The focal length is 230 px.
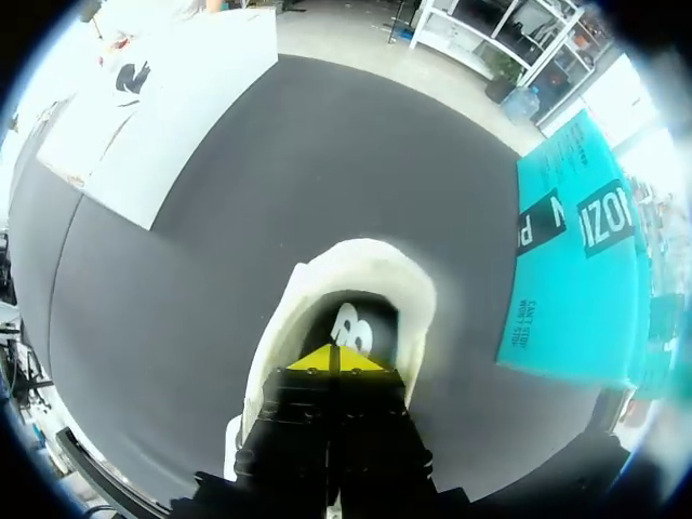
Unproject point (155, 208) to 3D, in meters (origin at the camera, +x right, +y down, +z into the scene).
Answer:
(-0.180, -0.053, 0.166)

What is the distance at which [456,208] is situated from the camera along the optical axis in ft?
0.68

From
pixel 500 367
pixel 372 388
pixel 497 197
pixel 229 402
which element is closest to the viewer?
pixel 372 388

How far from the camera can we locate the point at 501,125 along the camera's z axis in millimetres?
1316

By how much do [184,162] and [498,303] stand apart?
0.36 metres

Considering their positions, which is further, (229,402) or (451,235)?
(451,235)

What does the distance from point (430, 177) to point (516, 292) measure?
155 mm

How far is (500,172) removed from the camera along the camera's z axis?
22.8cm

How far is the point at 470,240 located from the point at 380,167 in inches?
4.61

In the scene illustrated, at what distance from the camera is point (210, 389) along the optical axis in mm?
153

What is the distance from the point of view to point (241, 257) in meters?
0.18

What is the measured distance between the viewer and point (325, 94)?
0.719ft

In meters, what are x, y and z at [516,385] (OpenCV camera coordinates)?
(0.213, 0.148, 0.181)

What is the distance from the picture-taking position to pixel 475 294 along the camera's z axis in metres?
0.19

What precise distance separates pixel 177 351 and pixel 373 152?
0.870 ft

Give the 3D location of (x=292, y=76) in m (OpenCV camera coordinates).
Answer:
(-0.061, -0.244, 0.222)

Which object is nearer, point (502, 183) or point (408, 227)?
point (408, 227)

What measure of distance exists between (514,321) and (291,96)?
1.146 feet

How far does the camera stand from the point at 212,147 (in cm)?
19.2

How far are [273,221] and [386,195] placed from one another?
4.09 inches

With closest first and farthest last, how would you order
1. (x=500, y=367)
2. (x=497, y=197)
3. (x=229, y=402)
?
(x=229, y=402), (x=500, y=367), (x=497, y=197)

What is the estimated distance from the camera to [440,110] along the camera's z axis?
0.775ft

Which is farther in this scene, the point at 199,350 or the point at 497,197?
the point at 497,197
